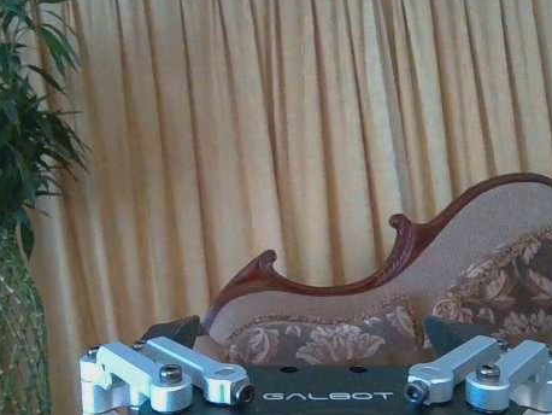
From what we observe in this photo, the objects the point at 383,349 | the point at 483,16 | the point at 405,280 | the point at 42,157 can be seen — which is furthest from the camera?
the point at 483,16

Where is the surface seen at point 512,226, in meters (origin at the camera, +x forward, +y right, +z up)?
(1.891, 0.961, -0.076)

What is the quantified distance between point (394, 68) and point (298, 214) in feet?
3.05

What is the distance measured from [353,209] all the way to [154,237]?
103.7cm

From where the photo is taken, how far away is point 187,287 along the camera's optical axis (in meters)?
2.46

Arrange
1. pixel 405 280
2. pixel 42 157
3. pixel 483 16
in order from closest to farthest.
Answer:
1. pixel 405 280
2. pixel 42 157
3. pixel 483 16

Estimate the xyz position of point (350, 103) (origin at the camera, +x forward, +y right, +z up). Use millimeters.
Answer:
(2478, 388, 543)

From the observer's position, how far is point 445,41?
99.80 inches

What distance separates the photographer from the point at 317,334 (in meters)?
1.68

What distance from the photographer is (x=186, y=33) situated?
245.9cm

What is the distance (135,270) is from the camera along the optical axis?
2.45 metres

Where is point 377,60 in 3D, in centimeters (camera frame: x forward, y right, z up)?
(247.0, 53.2, 76.3)

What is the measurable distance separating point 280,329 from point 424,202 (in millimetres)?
1239

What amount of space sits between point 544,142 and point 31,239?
256.4 cm

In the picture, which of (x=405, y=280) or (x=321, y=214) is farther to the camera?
(x=321, y=214)

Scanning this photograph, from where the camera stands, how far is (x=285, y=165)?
2.48 meters

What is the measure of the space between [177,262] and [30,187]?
36.88 inches

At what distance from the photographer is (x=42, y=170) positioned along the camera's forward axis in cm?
214.4

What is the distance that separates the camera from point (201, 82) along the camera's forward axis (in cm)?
246.6

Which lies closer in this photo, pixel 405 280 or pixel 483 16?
pixel 405 280

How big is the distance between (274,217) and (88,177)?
959mm

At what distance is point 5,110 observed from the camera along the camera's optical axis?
1.57 m

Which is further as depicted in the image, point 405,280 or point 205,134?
point 205,134
